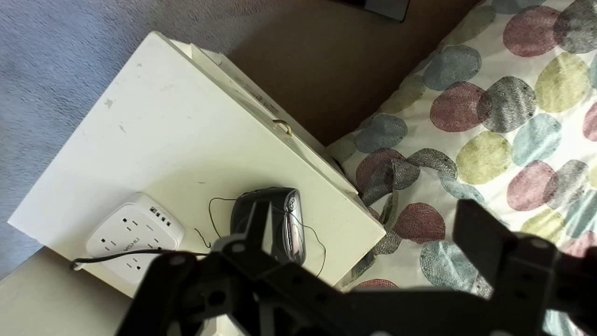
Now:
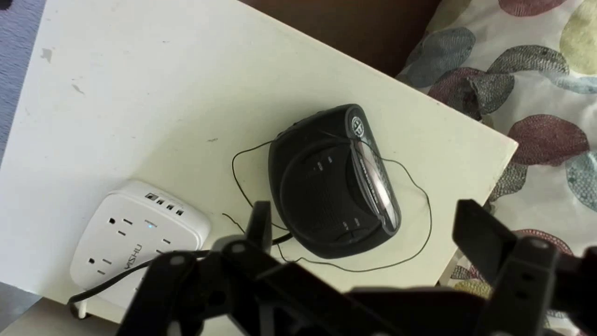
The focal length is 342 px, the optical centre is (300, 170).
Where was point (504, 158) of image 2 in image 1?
[377, 237]
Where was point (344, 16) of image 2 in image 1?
[326, 68]
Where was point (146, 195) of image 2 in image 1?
[150, 208]
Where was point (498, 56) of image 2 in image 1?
[417, 150]
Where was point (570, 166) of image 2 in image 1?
[425, 247]
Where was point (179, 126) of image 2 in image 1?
[183, 169]
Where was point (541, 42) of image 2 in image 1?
[446, 152]
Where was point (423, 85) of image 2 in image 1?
[363, 151]
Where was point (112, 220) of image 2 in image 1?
[124, 219]
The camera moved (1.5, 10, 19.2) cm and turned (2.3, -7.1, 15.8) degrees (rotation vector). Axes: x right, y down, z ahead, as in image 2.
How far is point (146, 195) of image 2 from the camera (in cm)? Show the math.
Match in image 1: (150, 208)
Lens distortion: small
Without the rotation = (150, 208) rotated by (-2.3, 7.1, -15.8) degrees = (214, 252)
Shift in x = 214 − 146 = 68 px
Pixels from centre = 214 − 300 = -86 px
Depth = (focal length × move right − pixels from centre × move ahead) ÷ shift = (342 × 1.5 − (-86) × 19.2) ÷ 68 = (513 − (-1651.2)) ÷ 68 = 2164.2 ÷ 68 = 31.8 cm
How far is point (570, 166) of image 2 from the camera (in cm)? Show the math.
Match in image 1: (425, 247)
Lens distortion: small
Without the rotation = (425, 247) rotated by (-2.3, 7.1, -15.8) degrees = (496, 221)
Shift in x = 496 − 570 = -74 px
Pixels from centre = 496 − 300 = 196 px
Depth = (focal length × move right − pixels from centre × move ahead) ÷ shift = (342 × 1.5 − 196 × 19.2) ÷ (-74) = (513 − 3763.2) ÷ (-74) = -3250.2 ÷ (-74) = 43.9 cm
